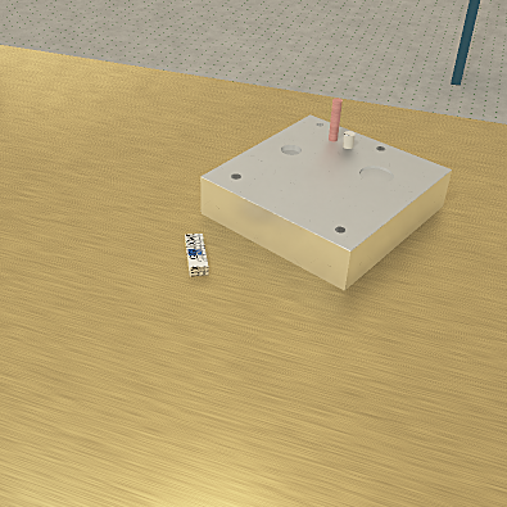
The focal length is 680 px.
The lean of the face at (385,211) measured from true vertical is 89°.
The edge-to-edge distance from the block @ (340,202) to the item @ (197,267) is 4.0cm.
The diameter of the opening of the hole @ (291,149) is 2.6cm.
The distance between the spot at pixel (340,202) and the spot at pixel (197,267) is 17.5cm.
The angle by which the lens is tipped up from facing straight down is 52°.
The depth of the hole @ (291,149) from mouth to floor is 0.7cm.
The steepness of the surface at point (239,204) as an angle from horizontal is 89°.
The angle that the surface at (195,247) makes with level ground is 0°.
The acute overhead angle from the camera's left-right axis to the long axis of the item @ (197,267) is 80°.
